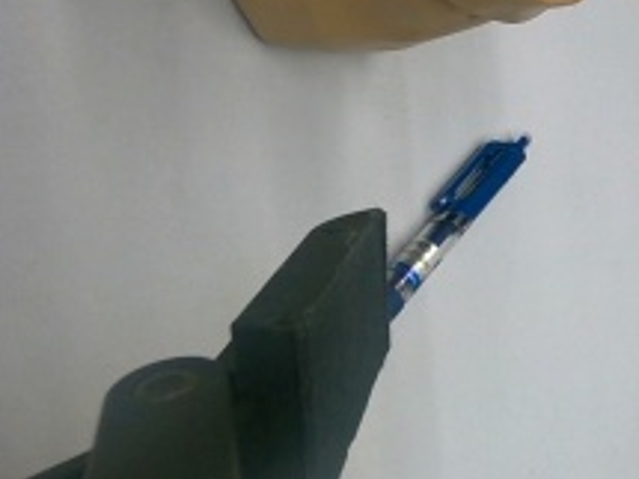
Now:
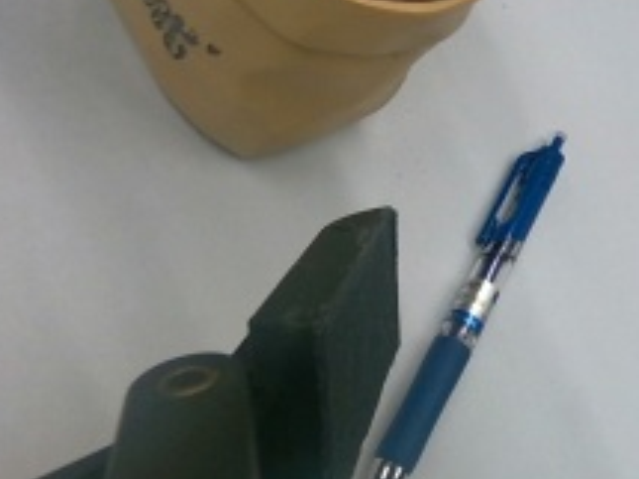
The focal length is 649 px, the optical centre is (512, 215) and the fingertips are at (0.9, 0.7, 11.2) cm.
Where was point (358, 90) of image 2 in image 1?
[420, 32]
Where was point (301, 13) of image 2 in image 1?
out of view
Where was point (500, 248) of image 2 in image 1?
[453, 219]
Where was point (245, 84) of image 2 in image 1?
out of view
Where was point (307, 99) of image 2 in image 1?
[373, 18]
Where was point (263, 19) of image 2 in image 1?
out of view
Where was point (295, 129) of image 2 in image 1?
[336, 38]
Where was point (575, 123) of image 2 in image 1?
[536, 131]
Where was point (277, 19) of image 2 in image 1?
out of view
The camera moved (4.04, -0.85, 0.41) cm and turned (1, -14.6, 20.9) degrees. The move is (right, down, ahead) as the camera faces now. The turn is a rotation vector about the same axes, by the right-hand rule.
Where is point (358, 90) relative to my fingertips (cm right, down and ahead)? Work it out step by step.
Match in image 1: (420, 32)
Lens distortion: small
Without the rotation = (420, 32) rotated by (-1, 14.6, -20.9) degrees = (526, 61)
Shift in x = 526 − 358 = 168 px
Pixels from centre = 526 − 512 = 14 px
Depth = (focal length × move right − pixels from centre × move ahead) ÷ shift = (649 × 4.04 − 14 × 0.41) ÷ 168 = (2621.96 − 5.74) ÷ 168 = 2616.22 ÷ 168 = 15.6 cm
Right of the camera = (x − centre x) × depth ÷ focal length = (358 − 512) × 15.6 ÷ 649 = -3.7 cm
Down from the camera = (y − centre y) × depth ÷ focal length = (90 − 215) × 15.6 ÷ 649 = -3.0 cm
Offset = (right, down, depth) − fingertips = (-3.7, -3.0, 15.6) − (0.9, 0.7, 11.2) = (-4.6, -3.7, 4.4) cm
Between the fingers? no
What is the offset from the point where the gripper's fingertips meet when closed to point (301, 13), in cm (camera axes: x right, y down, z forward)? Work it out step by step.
Match in image 1: out of view, so can't triangulate
Estimated depth ≈ 12.5 cm
Right of the camera = (x − centre x) × depth ÷ focal length = (301 − 512) × 12.5 ÷ 649 = -4.1 cm
Down from the camera = (y − centre y) × depth ÷ focal length = (13 − 215) × 12.5 ÷ 649 = -3.9 cm
Offset = (right, down, depth) − fingertips = (-4.1, -3.9, 12.5) − (0.9, 0.7, 11.2) = (-5.0, -4.6, 1.3) cm
Between the fingers? no
